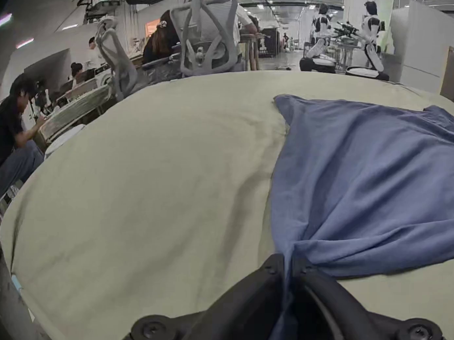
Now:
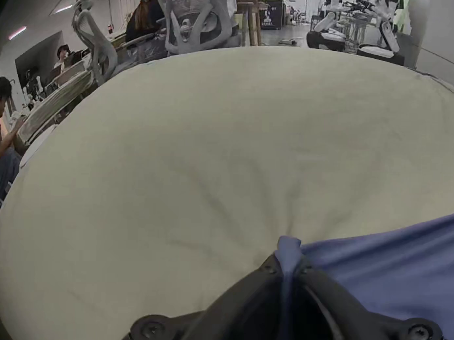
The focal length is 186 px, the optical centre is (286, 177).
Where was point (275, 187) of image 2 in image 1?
[282, 121]
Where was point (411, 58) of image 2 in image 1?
[395, 75]
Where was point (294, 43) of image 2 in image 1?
[289, 69]
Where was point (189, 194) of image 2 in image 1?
[242, 124]
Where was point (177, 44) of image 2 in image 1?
[192, 68]
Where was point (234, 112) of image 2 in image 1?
[256, 102]
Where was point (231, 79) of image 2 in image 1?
[248, 89]
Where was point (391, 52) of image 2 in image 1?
[376, 72]
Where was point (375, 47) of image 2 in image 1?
[362, 68]
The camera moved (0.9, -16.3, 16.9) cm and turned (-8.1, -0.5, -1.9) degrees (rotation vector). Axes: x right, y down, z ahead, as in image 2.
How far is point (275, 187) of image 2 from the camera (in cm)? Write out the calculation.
In image 1: (282, 121)
Lens distortion: small
With the camera's turn undone = (282, 121) rotated by (8.1, 0.5, 1.9) degrees = (286, 91)
Parallax in y = 91 - 187 = -96 px
Pixels from centre = 91 - 177 = -86 px
Depth = (focal length * move down - pixels from centre * move ahead) / parallax = (186 * (-16.3) - (-86) * 16.9) / (-96) = (-3031.8 - (-1453.4)) / (-96) = -1578.4 / (-96) = 16.4 cm
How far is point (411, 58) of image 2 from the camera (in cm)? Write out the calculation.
In image 1: (395, 75)
Lens distortion: too large to triangulate
Estimated depth: about 214.6 cm
